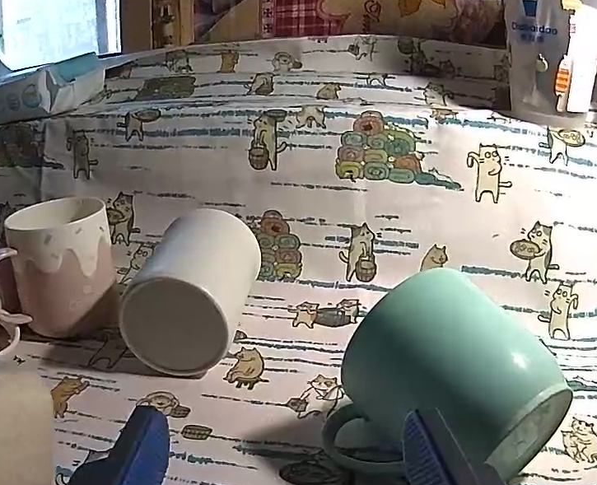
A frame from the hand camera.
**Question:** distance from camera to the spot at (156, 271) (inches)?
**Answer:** 11.7 inches

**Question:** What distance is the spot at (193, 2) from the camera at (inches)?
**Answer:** 23.3 inches

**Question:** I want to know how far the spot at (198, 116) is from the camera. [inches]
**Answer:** 17.9 inches

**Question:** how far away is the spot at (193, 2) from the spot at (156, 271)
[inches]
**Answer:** 17.6 inches

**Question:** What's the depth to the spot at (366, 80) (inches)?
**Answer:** 20.4 inches

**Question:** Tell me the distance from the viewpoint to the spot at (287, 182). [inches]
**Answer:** 17.7 inches

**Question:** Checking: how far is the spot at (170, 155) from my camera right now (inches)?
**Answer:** 18.2 inches

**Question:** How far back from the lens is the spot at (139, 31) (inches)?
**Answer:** 23.2 inches

